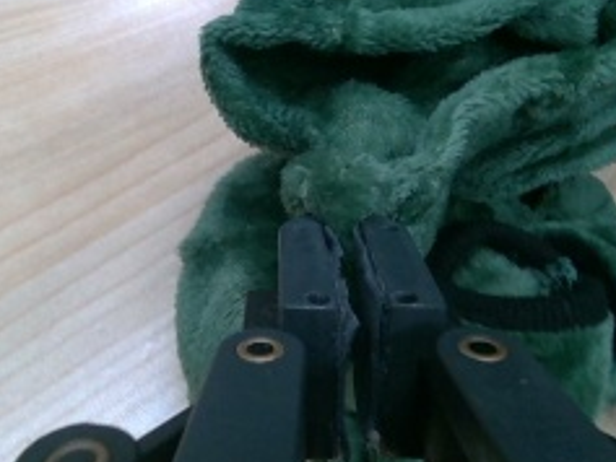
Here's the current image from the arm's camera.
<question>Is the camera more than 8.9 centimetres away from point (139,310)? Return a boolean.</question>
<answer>True</answer>
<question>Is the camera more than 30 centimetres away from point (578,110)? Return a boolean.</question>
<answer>False</answer>
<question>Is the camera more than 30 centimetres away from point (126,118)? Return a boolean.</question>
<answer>False</answer>
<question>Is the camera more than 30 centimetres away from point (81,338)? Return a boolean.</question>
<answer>False</answer>
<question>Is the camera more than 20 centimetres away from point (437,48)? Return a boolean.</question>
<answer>False</answer>
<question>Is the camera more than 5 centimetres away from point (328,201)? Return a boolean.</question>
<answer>True</answer>
